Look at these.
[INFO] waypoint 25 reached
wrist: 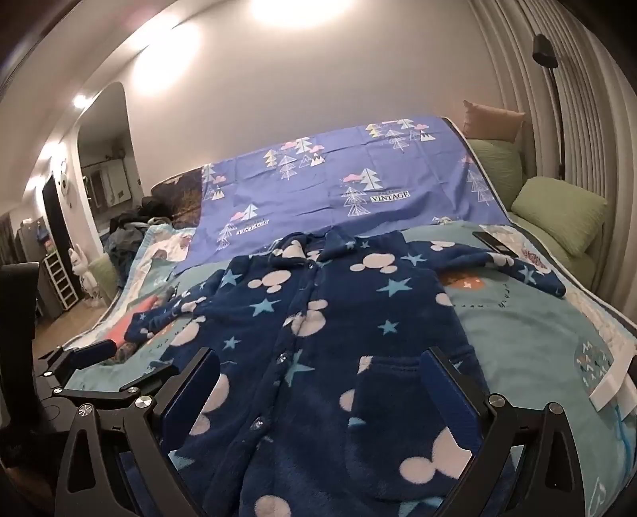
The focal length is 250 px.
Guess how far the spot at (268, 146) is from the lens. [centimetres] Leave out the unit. 131.4
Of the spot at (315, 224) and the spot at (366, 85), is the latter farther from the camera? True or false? True.
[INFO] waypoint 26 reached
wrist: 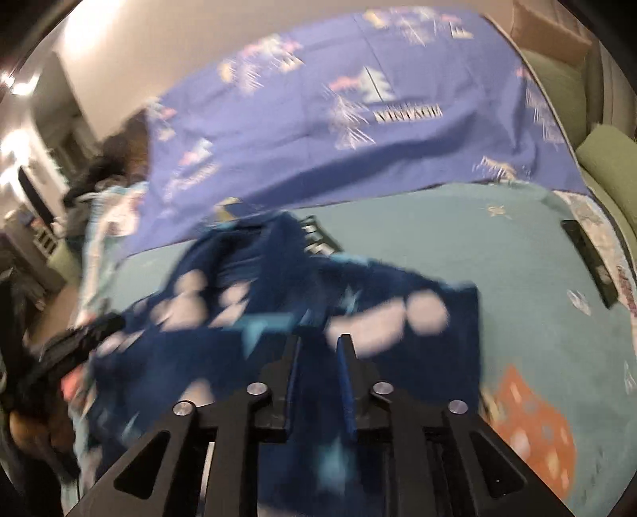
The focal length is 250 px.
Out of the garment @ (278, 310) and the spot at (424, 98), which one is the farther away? spot at (424, 98)
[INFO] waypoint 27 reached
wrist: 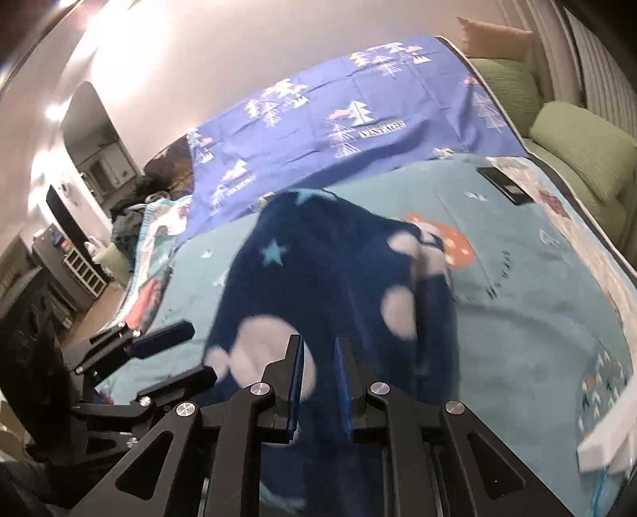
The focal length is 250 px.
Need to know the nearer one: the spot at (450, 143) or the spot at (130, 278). spot at (450, 143)
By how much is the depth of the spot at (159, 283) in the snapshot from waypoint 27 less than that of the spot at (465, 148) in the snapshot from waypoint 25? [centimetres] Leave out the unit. 31.5
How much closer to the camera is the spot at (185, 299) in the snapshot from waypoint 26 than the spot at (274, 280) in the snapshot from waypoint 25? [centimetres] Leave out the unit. 24.6
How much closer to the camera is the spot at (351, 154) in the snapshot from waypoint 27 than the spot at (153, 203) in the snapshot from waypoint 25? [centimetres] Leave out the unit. 45.4
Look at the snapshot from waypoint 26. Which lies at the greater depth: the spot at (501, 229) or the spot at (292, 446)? spot at (501, 229)
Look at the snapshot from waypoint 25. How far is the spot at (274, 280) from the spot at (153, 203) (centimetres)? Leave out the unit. 124.9
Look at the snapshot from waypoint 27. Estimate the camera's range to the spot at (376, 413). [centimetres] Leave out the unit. 7.0
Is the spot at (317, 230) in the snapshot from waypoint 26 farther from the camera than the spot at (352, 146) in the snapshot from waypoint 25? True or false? False.
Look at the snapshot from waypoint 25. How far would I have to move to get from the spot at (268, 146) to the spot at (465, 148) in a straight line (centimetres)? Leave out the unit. 112.9
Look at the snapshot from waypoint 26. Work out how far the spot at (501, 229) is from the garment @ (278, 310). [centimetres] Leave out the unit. 27.1
